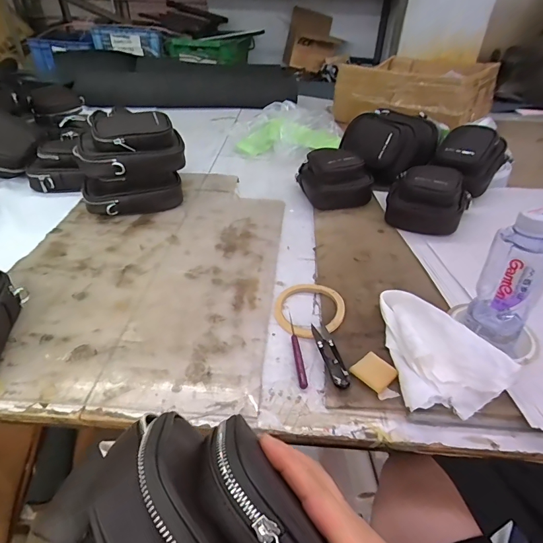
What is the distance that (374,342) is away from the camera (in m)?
0.440

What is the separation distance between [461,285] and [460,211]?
0.506 feet

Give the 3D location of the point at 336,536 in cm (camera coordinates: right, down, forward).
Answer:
(3.8, 15.3, 21.3)

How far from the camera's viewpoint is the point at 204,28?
6.794 ft

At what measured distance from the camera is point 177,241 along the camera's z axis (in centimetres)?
61.5

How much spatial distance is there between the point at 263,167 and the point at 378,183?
289mm

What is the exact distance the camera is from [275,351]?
0.440 metres

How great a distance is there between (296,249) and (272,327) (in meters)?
0.192

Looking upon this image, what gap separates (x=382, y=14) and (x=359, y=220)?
70.93 inches

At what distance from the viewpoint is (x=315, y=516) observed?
22.0 centimetres

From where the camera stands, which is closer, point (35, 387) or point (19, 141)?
point (35, 387)

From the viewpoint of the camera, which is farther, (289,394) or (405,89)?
(405,89)

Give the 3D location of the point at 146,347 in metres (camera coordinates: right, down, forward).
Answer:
(-0.146, 0.089, 0.429)

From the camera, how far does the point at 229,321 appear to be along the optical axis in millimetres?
467

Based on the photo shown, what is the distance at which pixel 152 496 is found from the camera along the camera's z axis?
17.6cm

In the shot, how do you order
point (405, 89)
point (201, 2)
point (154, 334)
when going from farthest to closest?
point (201, 2) → point (405, 89) → point (154, 334)

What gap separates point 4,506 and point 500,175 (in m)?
1.318

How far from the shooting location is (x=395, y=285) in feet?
1.736

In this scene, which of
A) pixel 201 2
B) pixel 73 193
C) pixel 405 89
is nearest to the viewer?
pixel 73 193

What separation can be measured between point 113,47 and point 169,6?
0.536 m

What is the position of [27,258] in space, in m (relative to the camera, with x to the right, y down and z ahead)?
(-0.375, -0.020, 0.564)

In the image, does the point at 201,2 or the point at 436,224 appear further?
the point at 201,2

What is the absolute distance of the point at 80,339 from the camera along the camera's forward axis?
43.6 cm
